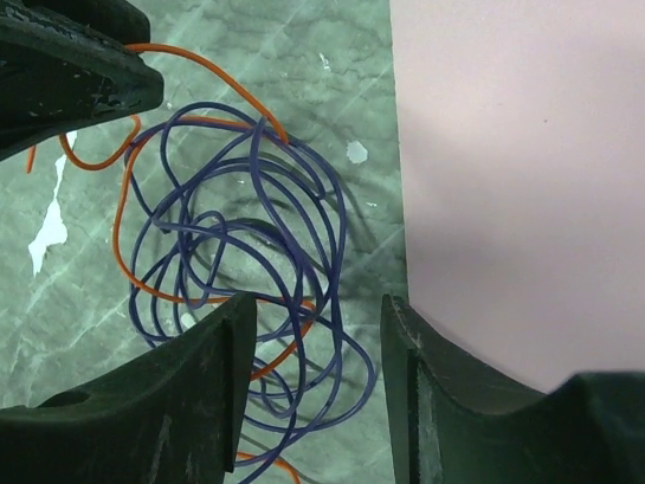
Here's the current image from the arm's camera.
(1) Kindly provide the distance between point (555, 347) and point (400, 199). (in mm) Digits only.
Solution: 62
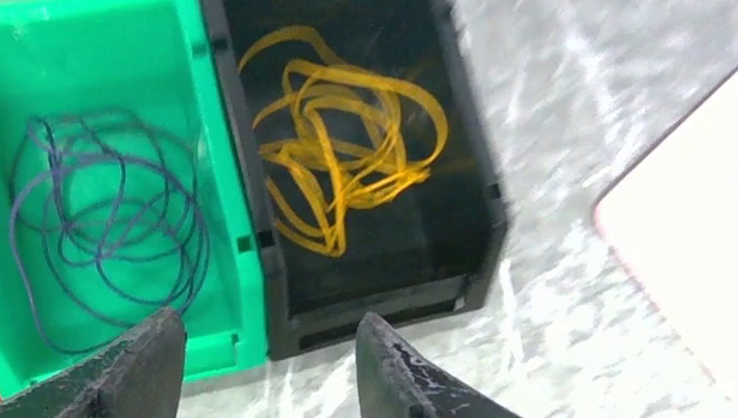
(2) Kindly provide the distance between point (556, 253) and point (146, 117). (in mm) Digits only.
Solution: 257
